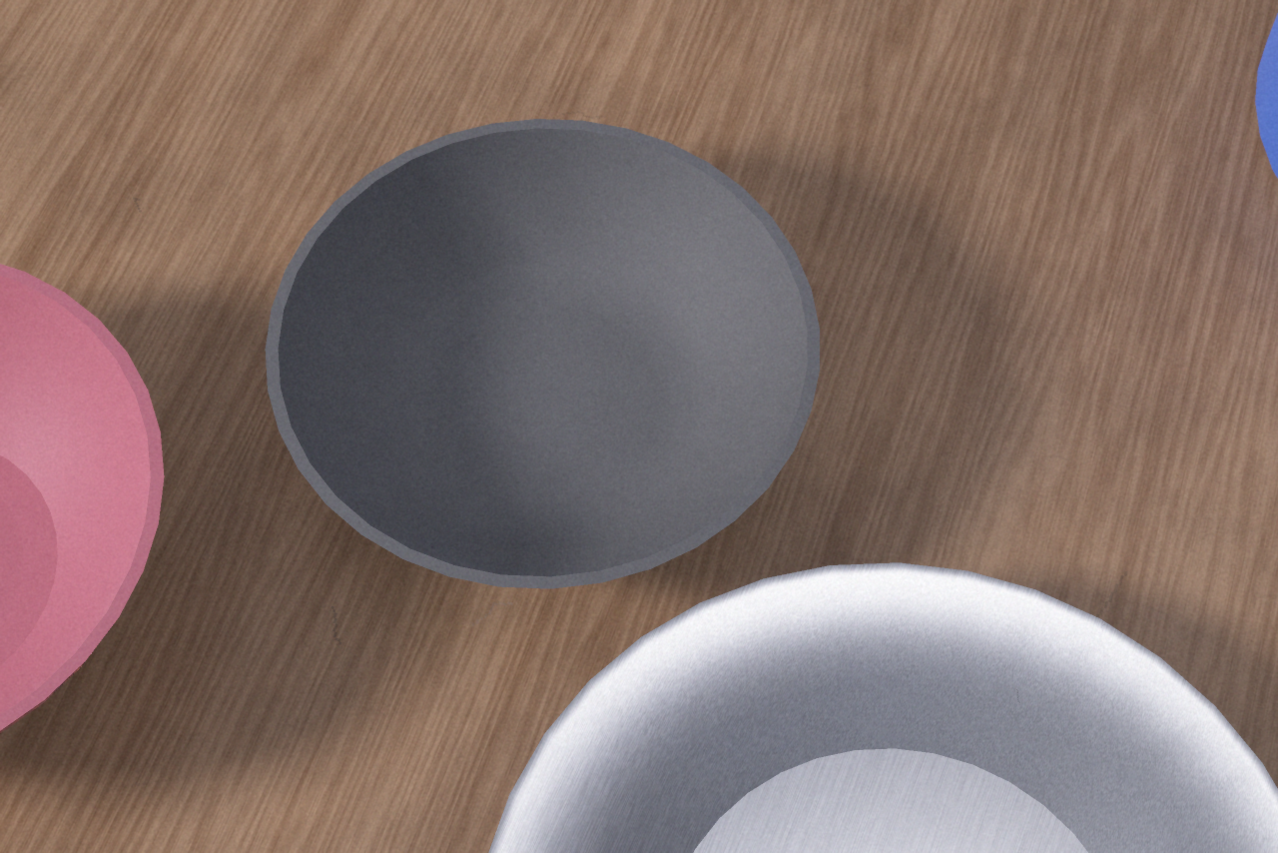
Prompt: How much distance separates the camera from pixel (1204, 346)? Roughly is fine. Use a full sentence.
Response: The distance between the lens and pixel (1204, 346) is 56 centimetres.

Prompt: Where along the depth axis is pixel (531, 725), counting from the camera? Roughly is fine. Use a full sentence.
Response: The depth of pixel (531, 725) is 50 centimetres.

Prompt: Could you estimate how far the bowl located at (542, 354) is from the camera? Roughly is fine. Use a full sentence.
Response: From where the picture was taken, the bowl located at (542, 354) is about 55 centimetres away.

